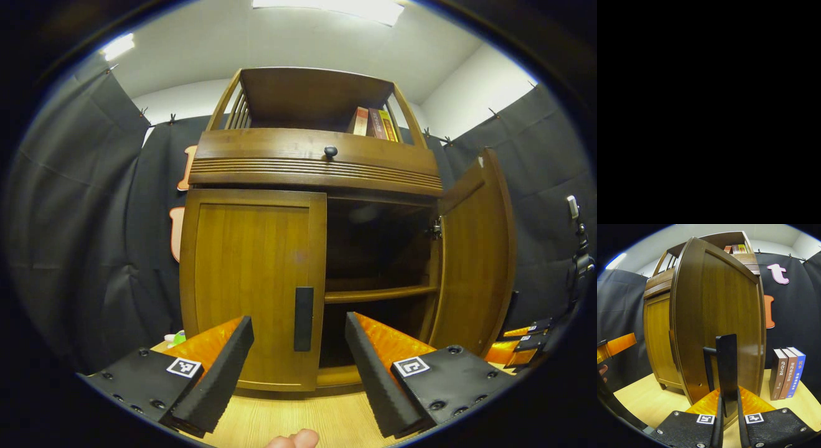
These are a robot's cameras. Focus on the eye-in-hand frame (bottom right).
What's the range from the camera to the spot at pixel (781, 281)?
0.503 m
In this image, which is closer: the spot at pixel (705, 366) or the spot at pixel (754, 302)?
The spot at pixel (705, 366)
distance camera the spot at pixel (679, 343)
0.110 m
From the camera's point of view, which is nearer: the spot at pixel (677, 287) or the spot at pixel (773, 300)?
The spot at pixel (677, 287)
